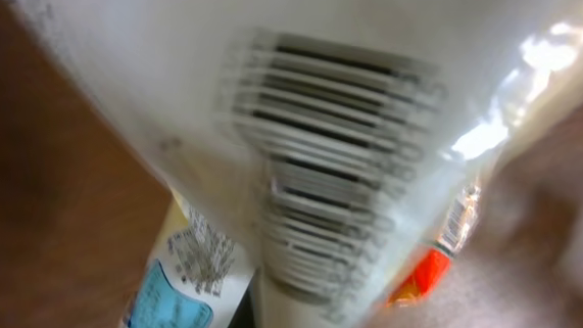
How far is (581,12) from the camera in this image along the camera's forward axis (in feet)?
1.129

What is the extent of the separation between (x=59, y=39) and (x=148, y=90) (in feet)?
0.252

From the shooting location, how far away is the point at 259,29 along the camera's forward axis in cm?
28.6

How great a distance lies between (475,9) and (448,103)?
0.098m

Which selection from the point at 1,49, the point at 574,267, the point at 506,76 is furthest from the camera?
the point at 574,267

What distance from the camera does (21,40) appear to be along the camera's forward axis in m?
0.253

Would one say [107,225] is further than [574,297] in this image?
No

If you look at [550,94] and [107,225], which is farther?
[550,94]

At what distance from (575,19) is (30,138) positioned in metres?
0.522

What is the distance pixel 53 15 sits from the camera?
25.9 cm

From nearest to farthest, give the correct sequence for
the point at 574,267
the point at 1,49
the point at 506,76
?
the point at 1,49
the point at 506,76
the point at 574,267

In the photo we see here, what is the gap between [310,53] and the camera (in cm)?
28.8

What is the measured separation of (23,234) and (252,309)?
0.276 m

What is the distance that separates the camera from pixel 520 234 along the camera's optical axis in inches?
13.40

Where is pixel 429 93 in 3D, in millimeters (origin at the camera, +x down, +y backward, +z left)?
(-64, -304, -126)

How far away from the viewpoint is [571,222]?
35.2cm

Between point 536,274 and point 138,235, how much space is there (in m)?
0.394

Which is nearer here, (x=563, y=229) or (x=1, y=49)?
(x=1, y=49)

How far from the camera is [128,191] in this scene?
0.884 ft

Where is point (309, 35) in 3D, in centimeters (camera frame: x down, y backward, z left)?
(-11.2, -29.0, -1.6)

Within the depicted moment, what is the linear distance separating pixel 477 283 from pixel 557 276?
97 mm

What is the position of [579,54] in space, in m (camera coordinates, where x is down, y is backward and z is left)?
(-0.115, -0.349, -0.302)

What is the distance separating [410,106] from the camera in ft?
0.972
